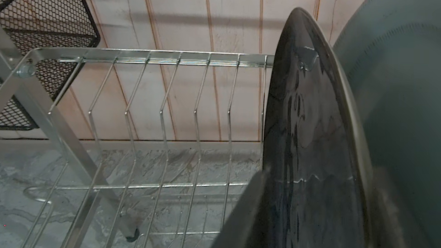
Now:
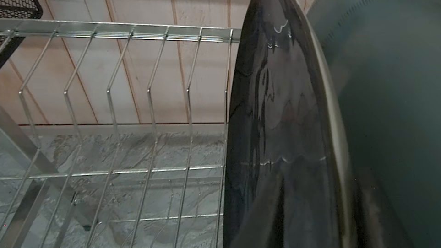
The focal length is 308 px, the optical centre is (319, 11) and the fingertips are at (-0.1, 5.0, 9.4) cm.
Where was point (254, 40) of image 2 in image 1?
[286, 66]
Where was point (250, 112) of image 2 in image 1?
[283, 132]
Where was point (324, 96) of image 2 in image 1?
[350, 121]
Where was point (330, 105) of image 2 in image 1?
[355, 130]
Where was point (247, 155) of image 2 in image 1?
[281, 173]
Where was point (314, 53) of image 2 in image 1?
[340, 82]
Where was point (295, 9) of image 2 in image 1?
[322, 42]
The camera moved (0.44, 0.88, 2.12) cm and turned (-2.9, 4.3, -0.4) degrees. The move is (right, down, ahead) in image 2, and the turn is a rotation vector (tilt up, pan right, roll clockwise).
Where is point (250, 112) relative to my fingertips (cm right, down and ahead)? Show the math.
In image 1: (283, 132)
Lens distortion: small
Corrected for the turn = (283, 132) rotated by (2.9, -4.3, 0.4) degrees = (259, 115)
Parallax in x = 259 - 250 = 9 px, too small to triangulate
Depth by eye ~ 18.5 cm
Right of the camera ~ -4.2 cm
Down from the camera ~ 5.7 cm
Offset = (right, down, depth) - fingertips = (-4.2, 5.7, 18.5) - (-0.1, 5.0, 9.4) = (-4.1, 0.7, 9.1) cm
Between the fingers? no
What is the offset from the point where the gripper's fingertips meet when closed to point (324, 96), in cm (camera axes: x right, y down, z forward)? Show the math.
In image 1: (350, 121)
Lens distortion: small, but non-square pixels can throw off triangulation
Depth by eye ~ 8.5 cm
Right of the camera ~ 0.1 cm
Down from the camera ~ 2.2 cm
Offset = (right, down, depth) - fingertips = (0.1, 2.2, 8.5) - (-0.1, 5.0, 9.4) = (0.2, -2.8, -0.9) cm
Between the fingers? no
